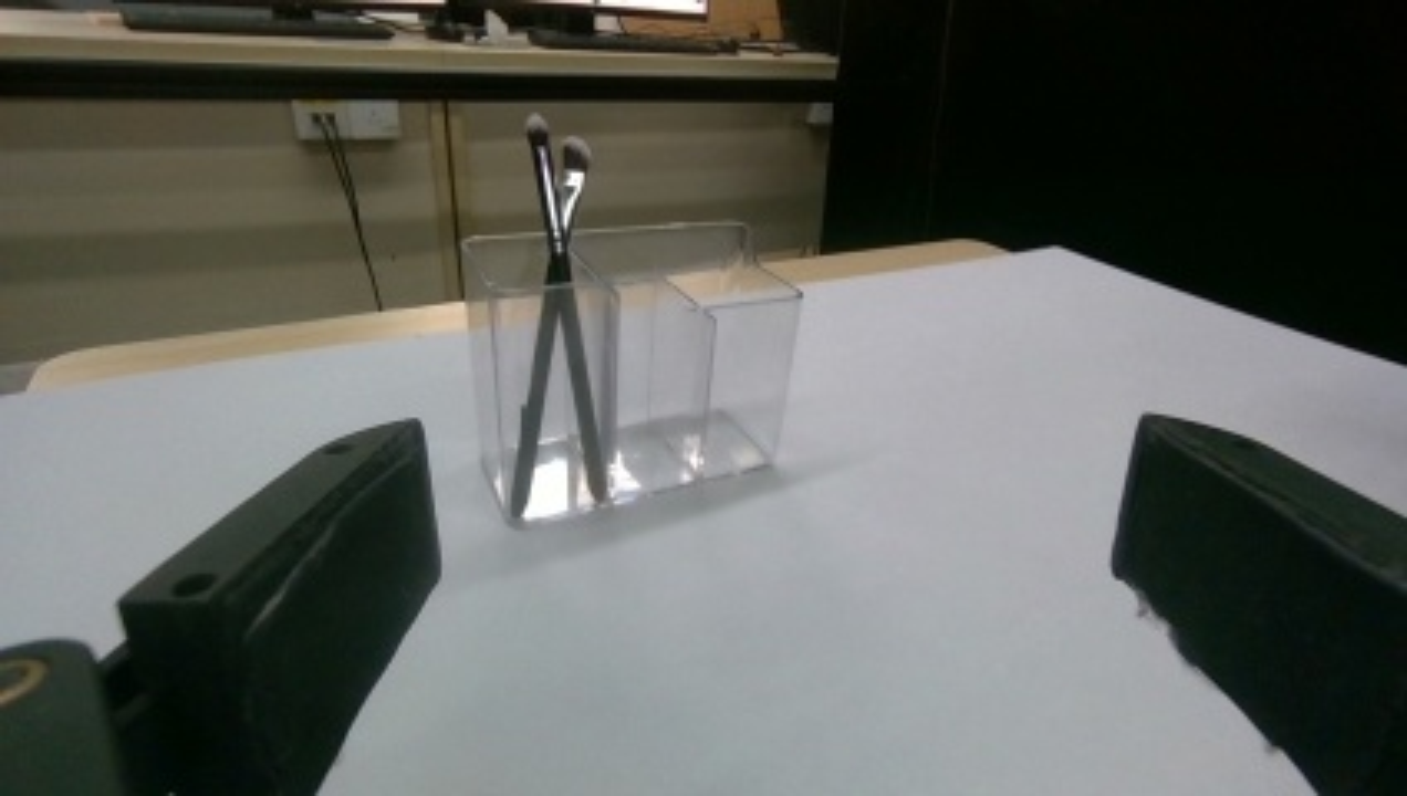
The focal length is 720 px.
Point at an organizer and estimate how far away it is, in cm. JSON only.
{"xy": [681, 310], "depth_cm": 27.3}
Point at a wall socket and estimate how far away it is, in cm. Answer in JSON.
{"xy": [379, 124], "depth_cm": 132.7}
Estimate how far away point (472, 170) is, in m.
1.49
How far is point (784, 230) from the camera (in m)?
2.03
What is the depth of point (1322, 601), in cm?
6.5
